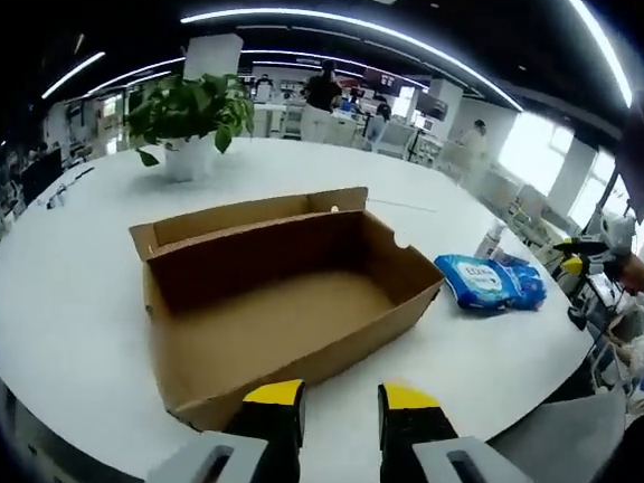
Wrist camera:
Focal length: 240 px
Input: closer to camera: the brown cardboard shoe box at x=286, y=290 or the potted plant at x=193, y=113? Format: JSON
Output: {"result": "brown cardboard shoe box"}
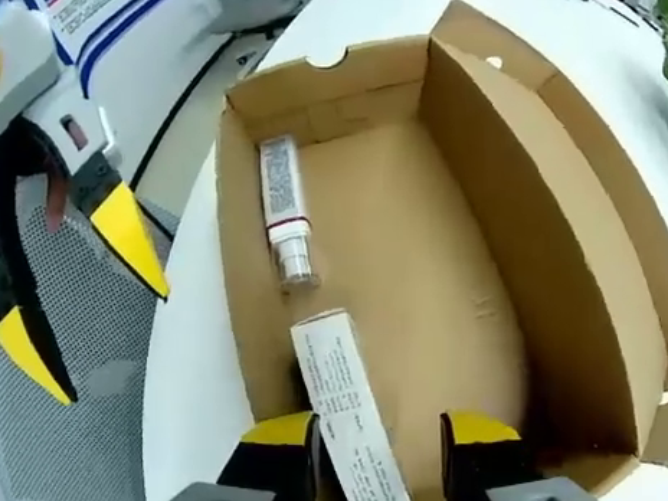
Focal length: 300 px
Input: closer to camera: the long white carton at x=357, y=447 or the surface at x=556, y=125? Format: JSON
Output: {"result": "long white carton at x=357, y=447"}
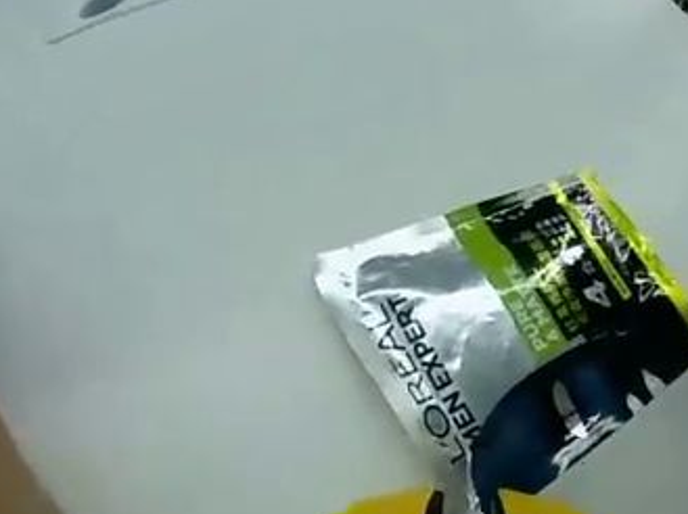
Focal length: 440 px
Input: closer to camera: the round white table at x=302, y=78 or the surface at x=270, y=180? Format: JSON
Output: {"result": "surface at x=270, y=180"}
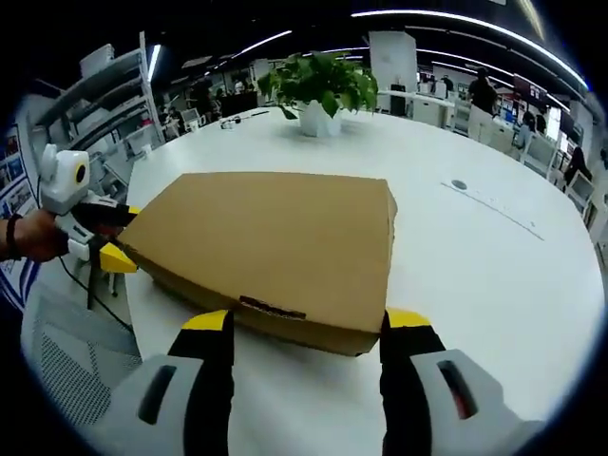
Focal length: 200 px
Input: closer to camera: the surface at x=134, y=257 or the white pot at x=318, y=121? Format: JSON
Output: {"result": "surface at x=134, y=257"}
